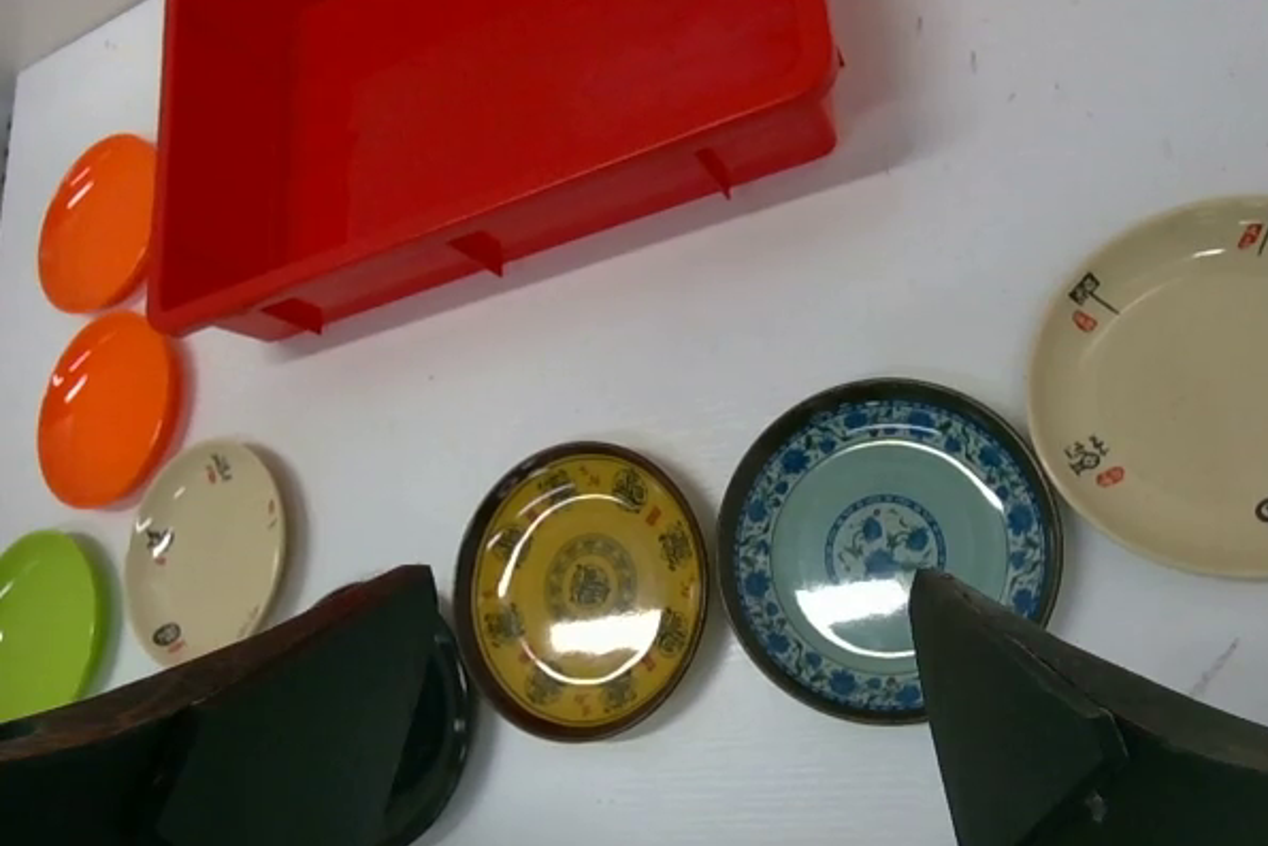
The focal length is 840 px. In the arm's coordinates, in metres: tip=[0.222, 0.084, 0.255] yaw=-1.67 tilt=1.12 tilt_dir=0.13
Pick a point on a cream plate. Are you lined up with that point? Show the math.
Cream plate: at (1196, 393)
Going straight down, the gripper lands at: (930, 625)
Offset right in the image ≈ 0.111 m
Offset up in the image ≈ 0.090 m
Image right, in the arm's axes = (cos(yaw), sin(yaw)) = (cos(-1.67), sin(-1.67)) = (-0.099, -0.995)
Image up, in the arm's axes = (-sin(yaw), cos(yaw)) = (0.995, -0.099)
Move = offset right × image right + offset up × image up = 0.111 × (-0.099, -0.995) + 0.090 × (0.995, -0.099) = (0.079, -0.119) m
New position = tip + move = (0.222, 0.084) + (0.079, -0.119) = (0.301, -0.035) m
Distance to move = √(0.079² + (-0.119)²) = 0.143 m
Lined up (within 0.02 m)? 0.143 ≥ 0.02, so no
